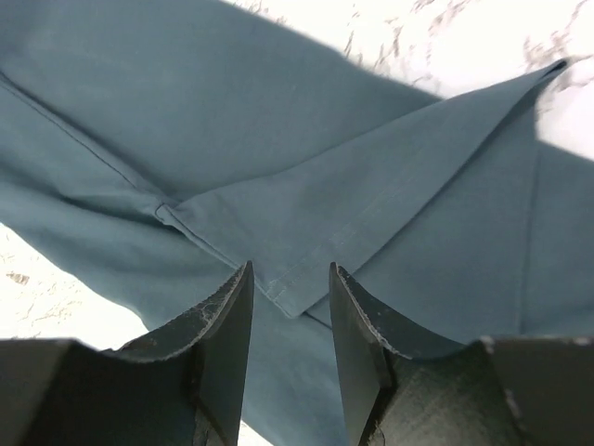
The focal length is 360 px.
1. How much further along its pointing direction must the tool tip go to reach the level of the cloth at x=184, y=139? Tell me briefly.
Close to 0.127 metres.
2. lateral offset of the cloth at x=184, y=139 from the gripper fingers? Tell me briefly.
It comes to 0.074 metres left.
